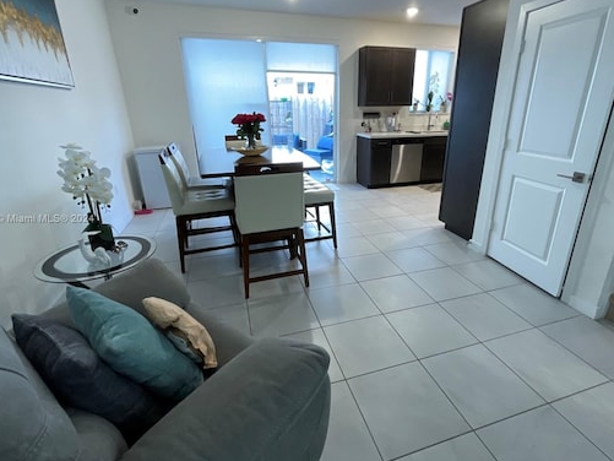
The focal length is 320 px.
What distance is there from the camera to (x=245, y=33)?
4.32 m

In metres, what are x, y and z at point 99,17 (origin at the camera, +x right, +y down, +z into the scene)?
(-2.29, -2.38, 3.68)

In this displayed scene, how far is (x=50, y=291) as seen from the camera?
235cm

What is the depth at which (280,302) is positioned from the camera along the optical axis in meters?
2.36

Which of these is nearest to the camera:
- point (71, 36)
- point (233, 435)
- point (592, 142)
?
point (233, 435)

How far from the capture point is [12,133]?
80.4 inches

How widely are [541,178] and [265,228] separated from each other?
2009mm

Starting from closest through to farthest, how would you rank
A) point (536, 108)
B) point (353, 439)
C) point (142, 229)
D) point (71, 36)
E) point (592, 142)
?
1. point (353, 439)
2. point (592, 142)
3. point (536, 108)
4. point (71, 36)
5. point (142, 229)

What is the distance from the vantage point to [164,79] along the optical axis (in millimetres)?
4284

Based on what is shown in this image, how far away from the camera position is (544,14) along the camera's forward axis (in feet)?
6.47

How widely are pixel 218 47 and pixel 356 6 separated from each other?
192 centimetres

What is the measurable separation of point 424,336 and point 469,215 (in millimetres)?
1635

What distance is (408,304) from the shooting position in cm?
224

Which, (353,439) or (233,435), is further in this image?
(353,439)

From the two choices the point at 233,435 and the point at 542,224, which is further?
the point at 542,224

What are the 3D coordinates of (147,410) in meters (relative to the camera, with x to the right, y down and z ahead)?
(-0.43, 0.49, 0.94)

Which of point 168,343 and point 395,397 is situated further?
point 395,397

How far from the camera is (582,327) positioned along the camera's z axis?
1.92 meters

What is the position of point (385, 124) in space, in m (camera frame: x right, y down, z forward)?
(1.36, -1.82, 5.34)

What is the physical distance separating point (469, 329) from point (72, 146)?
7.90ft

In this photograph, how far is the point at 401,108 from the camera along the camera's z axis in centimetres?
534

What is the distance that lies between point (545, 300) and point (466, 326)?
0.73 metres

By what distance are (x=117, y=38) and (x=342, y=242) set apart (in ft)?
12.1
